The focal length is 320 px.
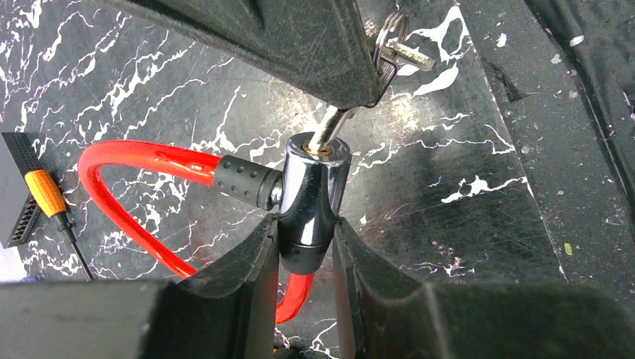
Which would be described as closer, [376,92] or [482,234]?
[376,92]

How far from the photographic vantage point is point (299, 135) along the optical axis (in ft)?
0.407

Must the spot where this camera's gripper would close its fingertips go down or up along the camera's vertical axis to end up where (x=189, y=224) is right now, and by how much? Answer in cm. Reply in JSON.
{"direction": "down", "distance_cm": 2.2}

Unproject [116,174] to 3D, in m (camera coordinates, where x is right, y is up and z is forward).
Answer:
(-0.216, 0.009, 0.355)

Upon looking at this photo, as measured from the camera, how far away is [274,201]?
0.129 metres

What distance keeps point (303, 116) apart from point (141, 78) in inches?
7.30

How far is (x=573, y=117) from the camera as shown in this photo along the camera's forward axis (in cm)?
16.4

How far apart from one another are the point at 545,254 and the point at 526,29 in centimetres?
12.0

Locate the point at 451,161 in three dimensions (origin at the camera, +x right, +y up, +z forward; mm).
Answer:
(81, 12, 187)

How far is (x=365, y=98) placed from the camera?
0.093 meters

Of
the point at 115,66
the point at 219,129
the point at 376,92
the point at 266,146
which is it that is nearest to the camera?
the point at 376,92

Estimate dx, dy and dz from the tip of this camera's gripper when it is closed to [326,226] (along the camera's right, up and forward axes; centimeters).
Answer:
(0.8, 0.1, -2.4)

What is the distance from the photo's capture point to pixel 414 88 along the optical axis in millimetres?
191

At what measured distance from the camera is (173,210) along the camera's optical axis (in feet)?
1.033

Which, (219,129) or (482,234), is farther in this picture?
(219,129)

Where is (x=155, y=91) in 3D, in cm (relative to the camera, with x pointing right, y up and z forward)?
(-14.7, 8.6, 30.3)

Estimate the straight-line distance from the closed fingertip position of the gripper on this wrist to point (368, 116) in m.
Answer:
0.091

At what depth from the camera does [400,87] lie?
194 millimetres

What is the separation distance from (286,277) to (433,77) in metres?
0.177

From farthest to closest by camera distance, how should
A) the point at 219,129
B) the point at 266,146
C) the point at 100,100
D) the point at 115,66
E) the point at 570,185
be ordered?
the point at 100,100 > the point at 115,66 > the point at 219,129 > the point at 266,146 > the point at 570,185

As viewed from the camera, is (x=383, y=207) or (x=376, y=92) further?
(x=383, y=207)

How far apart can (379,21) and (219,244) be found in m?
0.219

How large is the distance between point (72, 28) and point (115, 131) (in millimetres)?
131

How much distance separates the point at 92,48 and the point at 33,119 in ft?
0.588

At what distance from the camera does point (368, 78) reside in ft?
0.293

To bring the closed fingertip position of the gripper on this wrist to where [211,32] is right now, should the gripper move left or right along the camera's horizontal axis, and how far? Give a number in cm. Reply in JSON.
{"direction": "left", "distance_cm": 2.4}

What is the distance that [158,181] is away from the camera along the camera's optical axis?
320 mm
